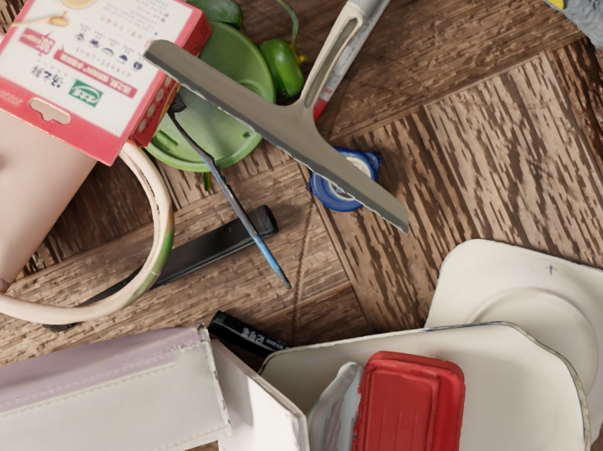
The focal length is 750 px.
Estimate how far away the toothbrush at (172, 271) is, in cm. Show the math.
Opposite edges: (44, 327), (273, 214)
Real size across the line of sight ≈ 21.1 cm
Apparent size = √((273 - 44)² + (327 - 214)²) = 255 px
Distance from the camera = focal length × real size / apparent size = 750 × 21.1 / 255 = 62.1 cm
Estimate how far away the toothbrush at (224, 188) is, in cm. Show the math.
Opposite edges: (174, 99), (286, 288)
Real size across the line of sight ≈ 16.6 cm
Apparent size = √((286 - 174)² + (288 - 99)²) = 220 px
Distance from the camera = focal length × real size / apparent size = 750 × 16.6 / 220 = 56.6 cm
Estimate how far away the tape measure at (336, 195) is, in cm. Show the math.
Opposite edges: (309, 179), (376, 179)
Real size across the line of sight ≈ 5.5 cm
Apparent size = 376 - 309 = 67 px
Distance from the camera = focal length × real size / apparent size = 750 × 5.5 / 67 = 61.6 cm
